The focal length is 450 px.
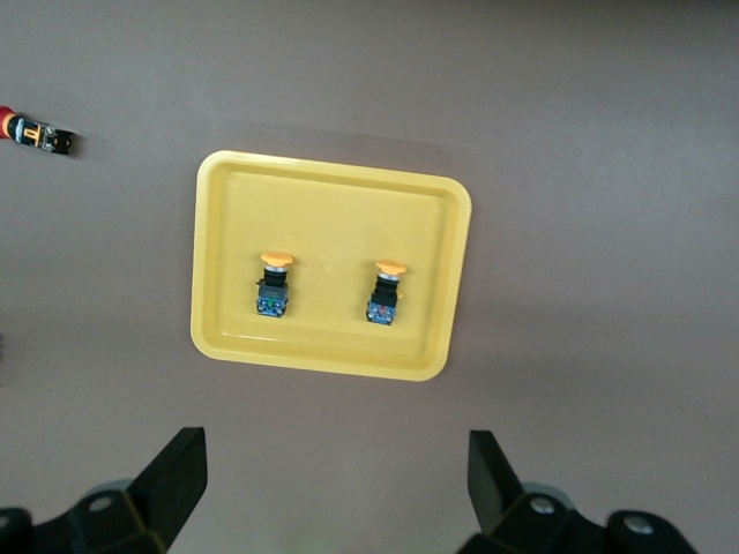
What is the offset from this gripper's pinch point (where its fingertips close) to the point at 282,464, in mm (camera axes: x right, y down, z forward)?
(-118, 205, 470)

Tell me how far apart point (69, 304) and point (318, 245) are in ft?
1.119

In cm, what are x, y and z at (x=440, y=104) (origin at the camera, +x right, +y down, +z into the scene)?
(8.3, -21.2, 54.3)

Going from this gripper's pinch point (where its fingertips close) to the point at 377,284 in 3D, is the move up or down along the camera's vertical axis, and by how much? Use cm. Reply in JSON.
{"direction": "up", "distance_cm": 5.3}

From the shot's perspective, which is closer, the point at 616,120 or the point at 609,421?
the point at 616,120

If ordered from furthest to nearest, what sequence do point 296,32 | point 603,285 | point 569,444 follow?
point 569,444, point 603,285, point 296,32

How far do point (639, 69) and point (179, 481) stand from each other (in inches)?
25.00

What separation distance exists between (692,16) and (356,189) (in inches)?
17.50

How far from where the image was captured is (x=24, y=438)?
62.3 cm

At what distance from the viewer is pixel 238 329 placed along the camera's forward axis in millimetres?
600

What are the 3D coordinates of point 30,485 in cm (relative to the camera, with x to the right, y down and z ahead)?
(-49.2, 29.7, 63.7)

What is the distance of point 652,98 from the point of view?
54.0cm

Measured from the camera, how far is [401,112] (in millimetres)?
545

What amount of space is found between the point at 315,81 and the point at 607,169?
0.378 meters

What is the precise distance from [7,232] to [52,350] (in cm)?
16.3

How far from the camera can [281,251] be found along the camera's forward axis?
0.580 metres

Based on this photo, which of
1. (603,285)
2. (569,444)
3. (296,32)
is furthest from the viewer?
(569,444)

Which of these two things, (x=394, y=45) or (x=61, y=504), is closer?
(x=394, y=45)

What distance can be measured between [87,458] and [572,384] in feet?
2.264

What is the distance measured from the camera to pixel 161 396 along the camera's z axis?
2.016ft

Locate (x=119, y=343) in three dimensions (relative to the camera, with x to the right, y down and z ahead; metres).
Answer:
(-0.342, 0.087, 0.600)

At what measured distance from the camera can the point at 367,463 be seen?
0.634 m

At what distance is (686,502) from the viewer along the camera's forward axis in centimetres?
64.4

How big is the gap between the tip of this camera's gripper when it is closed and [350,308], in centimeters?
43.3

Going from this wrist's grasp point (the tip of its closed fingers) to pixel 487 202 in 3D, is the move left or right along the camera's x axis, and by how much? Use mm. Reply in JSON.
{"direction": "right", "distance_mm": 157}

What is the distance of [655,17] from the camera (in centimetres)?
52.2
